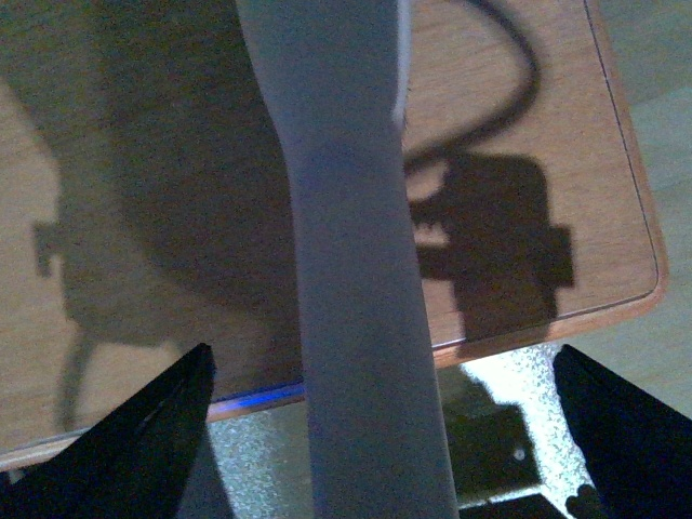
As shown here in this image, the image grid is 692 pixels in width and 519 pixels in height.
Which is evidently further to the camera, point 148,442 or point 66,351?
point 66,351

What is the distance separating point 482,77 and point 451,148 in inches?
0.98

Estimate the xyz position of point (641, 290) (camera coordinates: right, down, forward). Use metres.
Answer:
(0.092, 0.008, 0.133)

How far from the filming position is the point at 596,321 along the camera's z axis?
0.136 meters

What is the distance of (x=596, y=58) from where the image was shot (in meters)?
0.134

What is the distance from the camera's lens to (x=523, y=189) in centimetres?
13.7

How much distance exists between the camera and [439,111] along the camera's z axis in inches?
5.52

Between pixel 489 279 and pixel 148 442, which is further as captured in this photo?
pixel 489 279

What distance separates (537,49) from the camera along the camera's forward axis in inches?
5.35

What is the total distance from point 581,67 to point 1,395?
0.774 ft

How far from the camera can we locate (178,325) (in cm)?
15.3

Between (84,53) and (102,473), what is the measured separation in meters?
0.157

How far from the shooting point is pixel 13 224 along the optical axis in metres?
0.163

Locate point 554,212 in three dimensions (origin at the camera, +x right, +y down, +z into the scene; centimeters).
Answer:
(6.6, -1.7, 13.6)

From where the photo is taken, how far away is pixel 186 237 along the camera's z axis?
0.502 feet

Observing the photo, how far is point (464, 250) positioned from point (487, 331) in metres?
0.027
